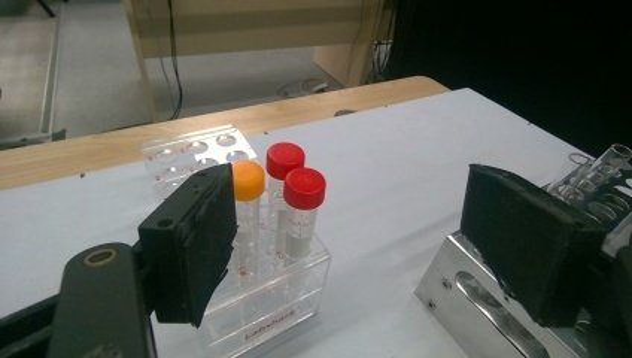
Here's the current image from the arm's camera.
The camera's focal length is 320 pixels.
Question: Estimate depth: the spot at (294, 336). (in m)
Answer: Somewhere near 0.225 meters.

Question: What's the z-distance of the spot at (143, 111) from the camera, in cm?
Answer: Looks like 167.3 centimeters.

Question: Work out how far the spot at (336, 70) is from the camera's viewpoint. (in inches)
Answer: I'd say 81.6 inches.

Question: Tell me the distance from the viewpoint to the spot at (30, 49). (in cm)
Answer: I'd estimate 205.8 centimeters.

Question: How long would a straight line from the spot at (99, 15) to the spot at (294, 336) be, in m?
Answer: Around 3.395 meters.

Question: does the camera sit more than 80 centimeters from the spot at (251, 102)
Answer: Yes.

